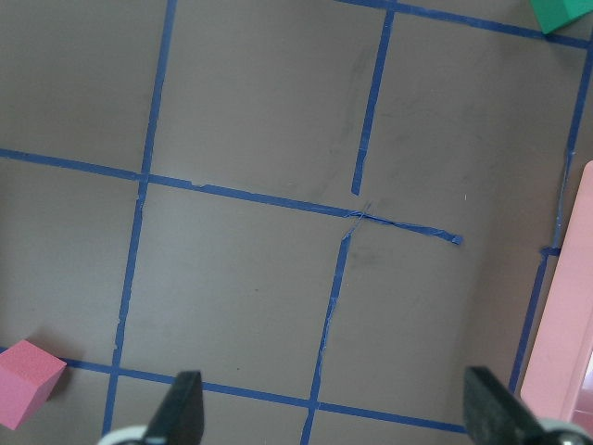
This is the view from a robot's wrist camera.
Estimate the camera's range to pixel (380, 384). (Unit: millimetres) Along the camera's viewing axis, pixel (380, 384) is 522 millimetres out.
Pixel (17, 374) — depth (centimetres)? Pixel (17, 374) has a depth from the camera of 46 centimetres.
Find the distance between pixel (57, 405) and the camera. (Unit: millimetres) Pixel (57, 405) sits 523 millimetres from the camera.
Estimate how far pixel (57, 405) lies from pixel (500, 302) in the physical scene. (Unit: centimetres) The distance from pixel (500, 302) to pixel (57, 405) is 55 centimetres.
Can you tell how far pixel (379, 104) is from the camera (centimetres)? Pixel (379, 104) is at a depth of 49 centimetres.
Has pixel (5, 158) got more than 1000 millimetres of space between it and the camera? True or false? False.
